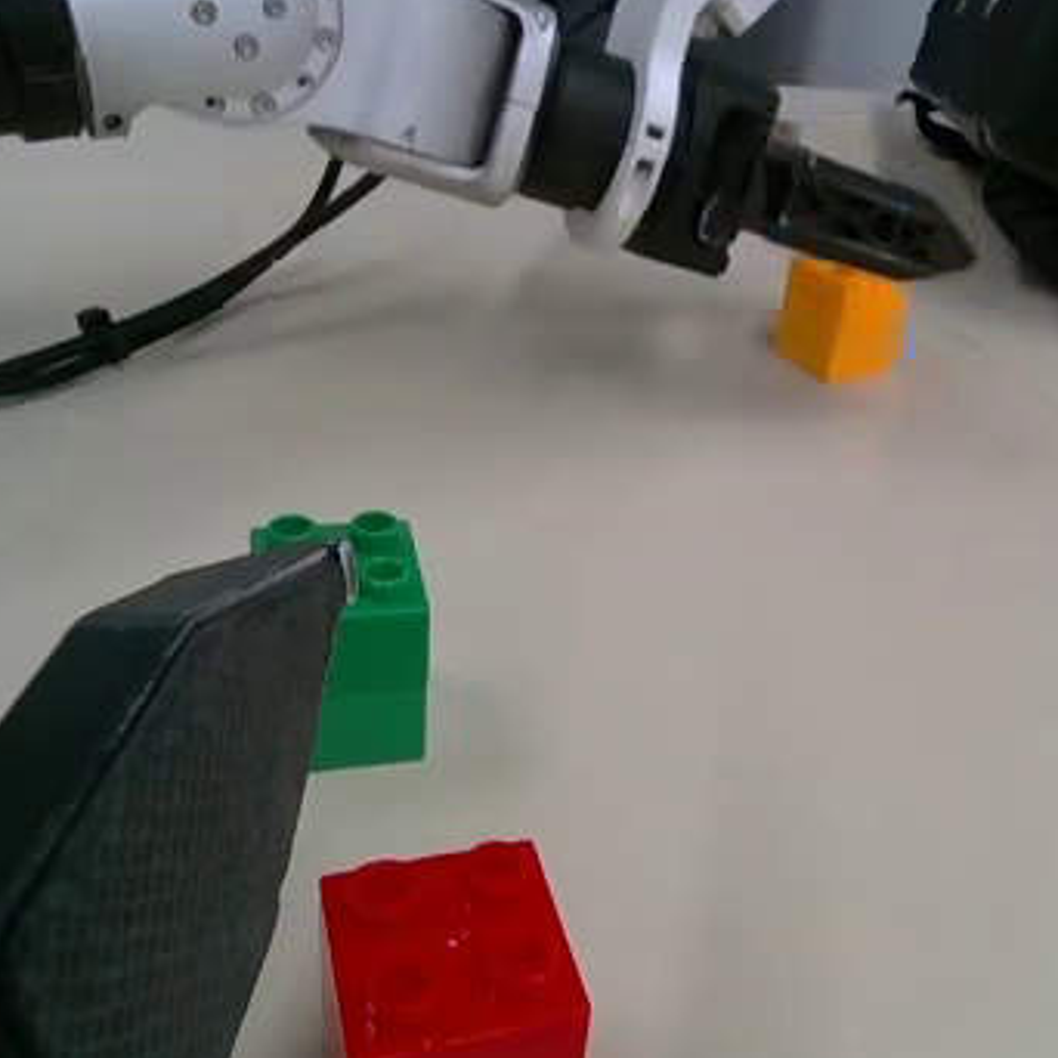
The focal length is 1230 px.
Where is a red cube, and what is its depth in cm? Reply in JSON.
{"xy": [456, 1019], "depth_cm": 15.8}
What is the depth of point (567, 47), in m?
0.36
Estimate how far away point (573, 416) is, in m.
0.38
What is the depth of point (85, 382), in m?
0.35
